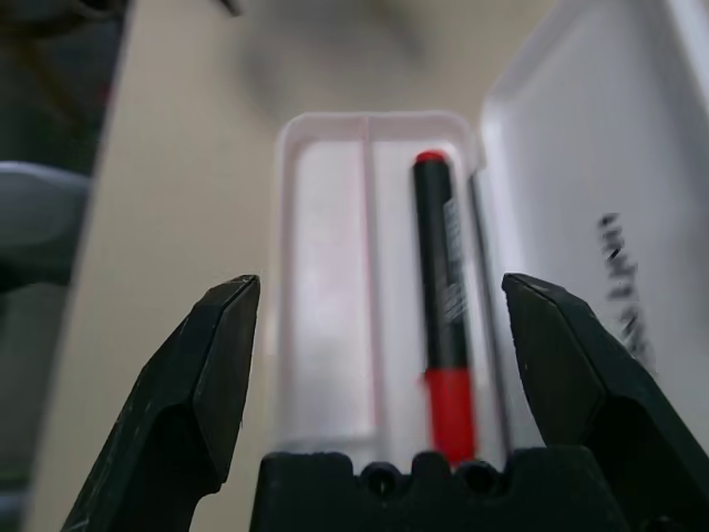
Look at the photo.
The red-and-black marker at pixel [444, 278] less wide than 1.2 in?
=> Yes
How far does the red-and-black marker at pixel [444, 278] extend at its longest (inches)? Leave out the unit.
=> 4.8
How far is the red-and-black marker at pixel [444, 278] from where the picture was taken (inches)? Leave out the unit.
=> 6.5
